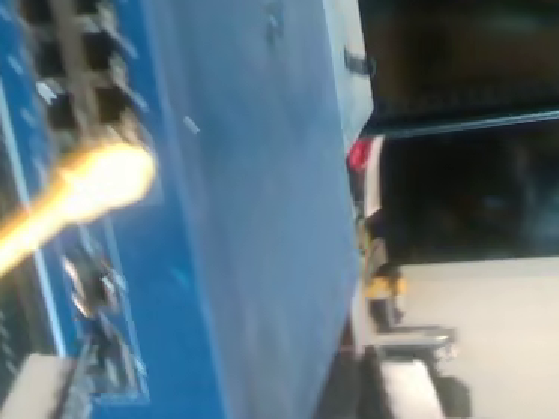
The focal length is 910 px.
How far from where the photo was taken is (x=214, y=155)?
252mm

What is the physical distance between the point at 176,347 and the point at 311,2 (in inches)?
7.77

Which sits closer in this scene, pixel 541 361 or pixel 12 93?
pixel 12 93

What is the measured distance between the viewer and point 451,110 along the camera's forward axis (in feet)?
2.990

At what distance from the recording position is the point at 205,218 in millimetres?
241

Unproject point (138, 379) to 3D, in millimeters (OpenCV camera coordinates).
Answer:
(-38, 46, 249)

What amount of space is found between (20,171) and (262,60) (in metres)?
0.104

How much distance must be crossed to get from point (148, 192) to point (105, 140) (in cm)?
1.7

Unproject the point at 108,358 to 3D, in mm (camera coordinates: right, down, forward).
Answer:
(-46, 40, 248)

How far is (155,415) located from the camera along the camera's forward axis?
0.252 metres

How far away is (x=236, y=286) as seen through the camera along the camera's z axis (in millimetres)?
263

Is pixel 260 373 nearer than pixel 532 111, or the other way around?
pixel 260 373

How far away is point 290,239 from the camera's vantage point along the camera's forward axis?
325 mm

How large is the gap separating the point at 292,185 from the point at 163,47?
12.1 centimetres

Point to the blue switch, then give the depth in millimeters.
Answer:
[236, 89], 277 millimeters

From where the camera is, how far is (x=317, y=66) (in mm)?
394

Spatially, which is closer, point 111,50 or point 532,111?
point 111,50

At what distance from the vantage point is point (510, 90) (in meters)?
0.897
